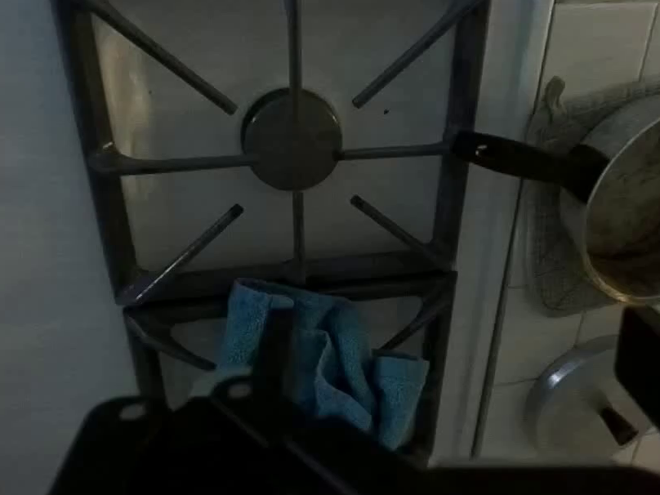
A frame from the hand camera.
[request] From where this photo was taken, how far away is the spot at (15, 365)? Roughly is fine.
[reply] About 0.45 m
[request] What is the distance between the camera and the spot at (82, 412)? Roughly is fine.
[reply] About 0.49 m
[request] From this vantage point, how far off is the spot at (215, 180)? Roughly is fine.
[reply] About 0.42 m
[request] Between the spot at (82, 412) and the spot at (181, 204), what's the distance? Roughly is fine.
[reply] About 0.20 m
[request] Please report the distance between the lens and the spot at (156, 54). Roughly is fine.
[reply] About 0.35 m
[request] How far off is the spot at (614, 15) from whoever took this picture? Roughly is fine.
[reply] About 0.41 m
[request] farther from camera: the spot at (181, 204) than the spot at (645, 451)?
[reply] No
[request] The spot at (215, 180) from the spot at (614, 15), distance? Roughly is fine.
[reply] About 0.30 m
